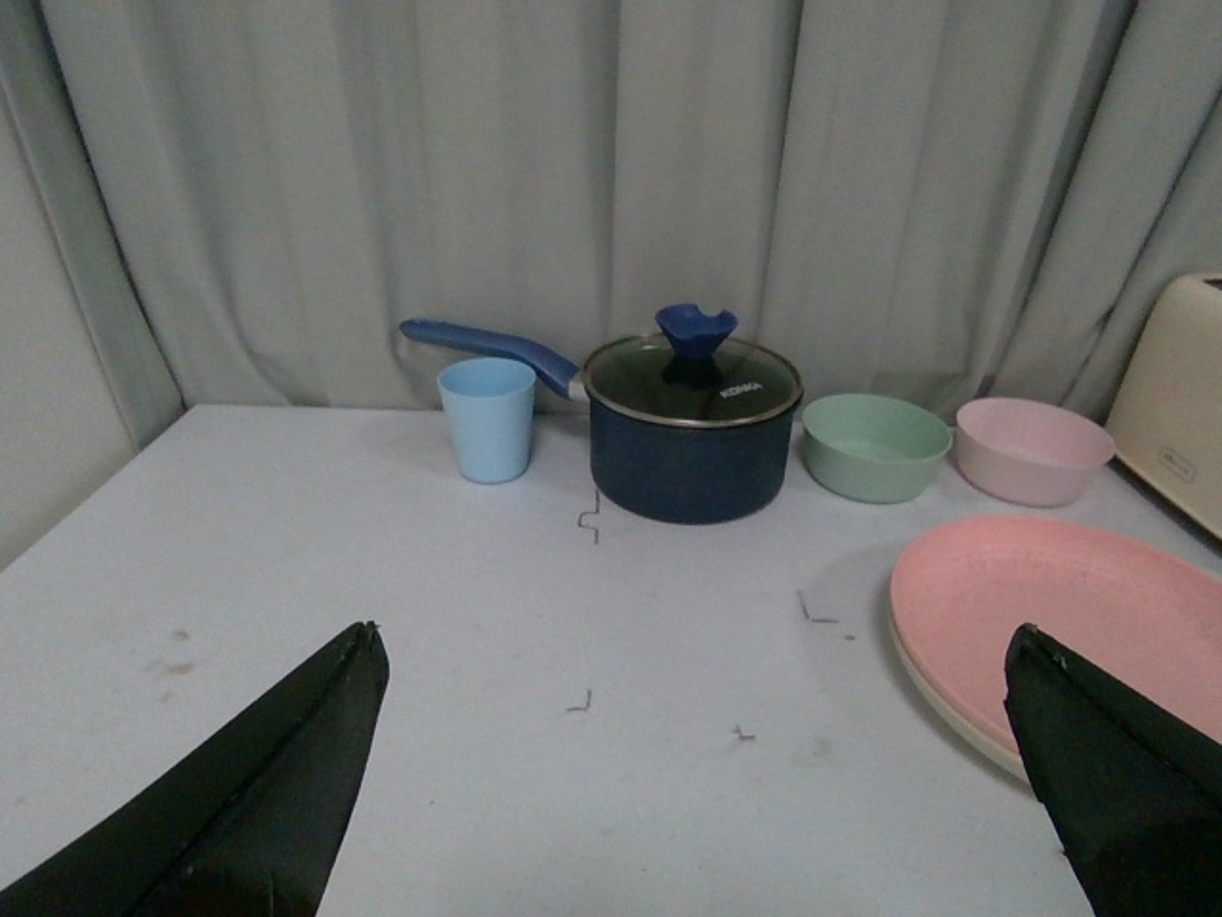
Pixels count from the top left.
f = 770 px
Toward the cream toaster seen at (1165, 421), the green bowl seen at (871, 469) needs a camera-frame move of 242 millimeters to the right, 38 millimeters up and 18 millimeters forward.
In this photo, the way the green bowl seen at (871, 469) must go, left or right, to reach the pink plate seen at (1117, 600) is right.
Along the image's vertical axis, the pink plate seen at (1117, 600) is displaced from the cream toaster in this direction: down.
